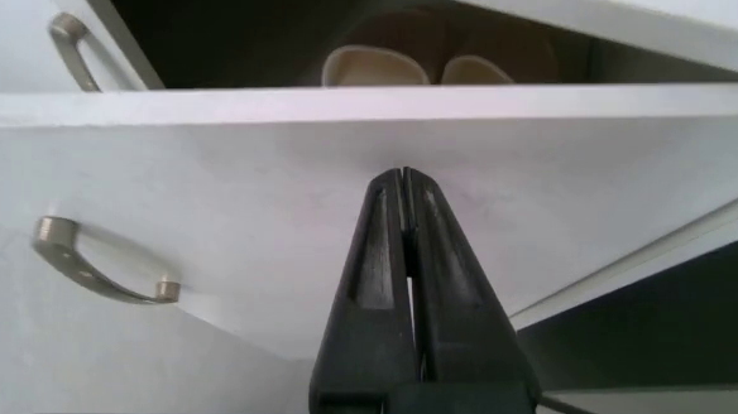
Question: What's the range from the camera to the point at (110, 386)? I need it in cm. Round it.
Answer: 94 cm

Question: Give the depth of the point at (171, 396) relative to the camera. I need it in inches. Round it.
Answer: 37 in

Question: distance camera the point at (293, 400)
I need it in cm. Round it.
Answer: 93 cm

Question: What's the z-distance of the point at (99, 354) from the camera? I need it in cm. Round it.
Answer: 97 cm

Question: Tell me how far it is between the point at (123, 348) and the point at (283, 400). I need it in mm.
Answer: 405 mm

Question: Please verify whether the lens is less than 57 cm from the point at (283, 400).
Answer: No

